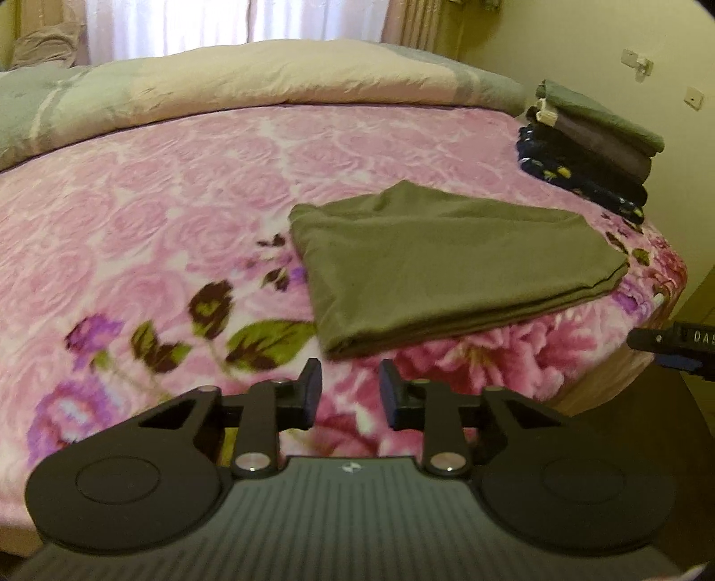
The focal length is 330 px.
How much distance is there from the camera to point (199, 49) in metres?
0.809

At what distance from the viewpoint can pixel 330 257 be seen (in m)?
0.282

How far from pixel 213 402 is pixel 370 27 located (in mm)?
2028

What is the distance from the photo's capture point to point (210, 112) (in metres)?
0.606

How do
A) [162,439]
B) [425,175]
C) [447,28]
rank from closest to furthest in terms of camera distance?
1. [162,439]
2. [425,175]
3. [447,28]

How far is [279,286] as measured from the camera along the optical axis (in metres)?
0.288

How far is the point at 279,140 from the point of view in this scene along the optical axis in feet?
1.723

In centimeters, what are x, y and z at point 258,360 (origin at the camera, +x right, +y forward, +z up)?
(-6.7, 23.2, -5.5)

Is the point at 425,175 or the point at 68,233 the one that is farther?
the point at 425,175

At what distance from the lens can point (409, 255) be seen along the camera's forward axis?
313 millimetres

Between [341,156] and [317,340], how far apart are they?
344 millimetres

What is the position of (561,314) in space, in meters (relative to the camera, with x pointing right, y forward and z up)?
(0.226, 0.304, -0.032)

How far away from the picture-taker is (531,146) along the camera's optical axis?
22.57 inches

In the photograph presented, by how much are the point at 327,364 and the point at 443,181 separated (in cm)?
35.7

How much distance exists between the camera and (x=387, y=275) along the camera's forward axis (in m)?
0.288

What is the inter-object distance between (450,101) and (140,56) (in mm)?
1483

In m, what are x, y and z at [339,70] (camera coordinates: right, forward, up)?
(-0.027, 0.682, 0.511)

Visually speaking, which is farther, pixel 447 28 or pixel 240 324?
pixel 447 28

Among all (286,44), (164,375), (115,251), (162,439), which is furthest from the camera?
(286,44)

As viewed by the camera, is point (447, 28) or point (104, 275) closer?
point (104, 275)

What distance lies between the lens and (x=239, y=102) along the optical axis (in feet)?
2.014

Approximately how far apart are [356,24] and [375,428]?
1.968m

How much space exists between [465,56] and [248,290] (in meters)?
2.259
